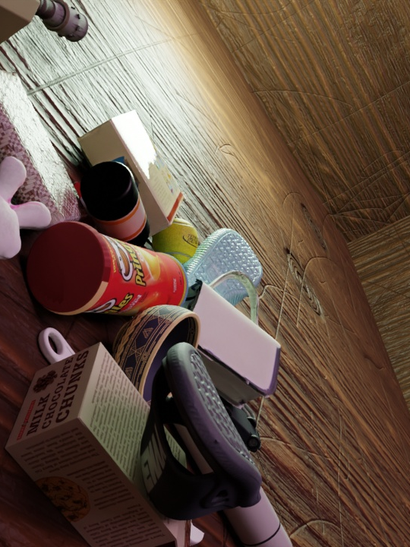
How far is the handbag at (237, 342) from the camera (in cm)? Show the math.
Opposite edges: (197, 279), (251, 400)
Physical size across the line of sight ≈ 17.4 cm
Size in pixels = √((251 - 197)² + (400 - 279)²) = 133 px
Focal length ≈ 700 px
Distance from the camera = focal length × physical size / size in pixels = 700 × 17.4 / 133 = 91.6 cm
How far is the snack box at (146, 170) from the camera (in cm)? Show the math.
Opposite edges: (105, 122), (166, 228)
Physical size across the line of sight ≈ 16.8 cm
Size in pixels = √((166 - 105)² + (228 - 122)²) = 122 px
Distance from the camera = focal length × physical size / size in pixels = 700 × 16.8 / 122 = 96.4 cm
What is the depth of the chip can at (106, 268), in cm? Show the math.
Opposite edges: (25, 271), (185, 271)
Physical size across the line of sight ≈ 16.7 cm
Size in pixels = 185 - 25 = 160 px
Distance from the camera = focal length × physical size / size in pixels = 700 × 16.7 / 160 = 73.1 cm
